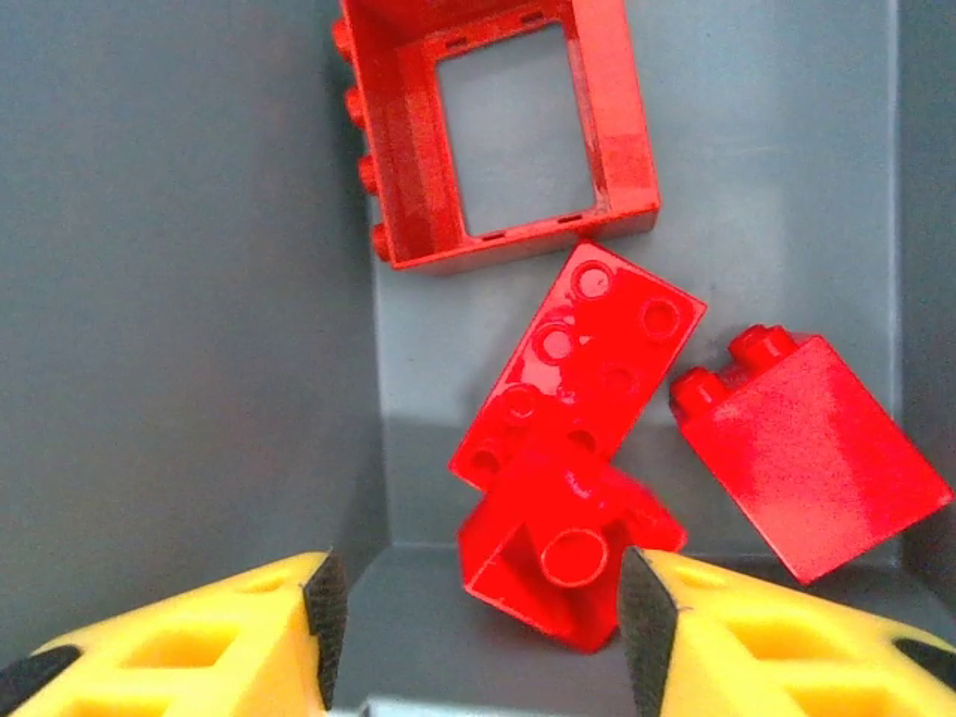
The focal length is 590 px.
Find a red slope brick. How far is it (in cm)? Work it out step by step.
Position in the image: (807, 448)
Endpoints: (736, 502), (871, 394)
Span in the image = √((871 − 736)² + (502 − 394)²) = 173 px
True span ≈ 3.2 cm
Distance = focal length × true span / span in the image = 590 × 3.2 / 173 = 10.9 cm
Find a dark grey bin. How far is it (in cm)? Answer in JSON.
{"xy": [179, 298], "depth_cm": 9.2}
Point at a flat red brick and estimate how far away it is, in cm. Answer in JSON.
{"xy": [583, 366], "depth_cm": 13.0}
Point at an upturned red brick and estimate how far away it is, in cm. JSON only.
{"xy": [568, 545], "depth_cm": 11.1}
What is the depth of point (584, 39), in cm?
11.5
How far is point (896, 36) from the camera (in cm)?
12.8
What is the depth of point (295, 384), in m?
0.123
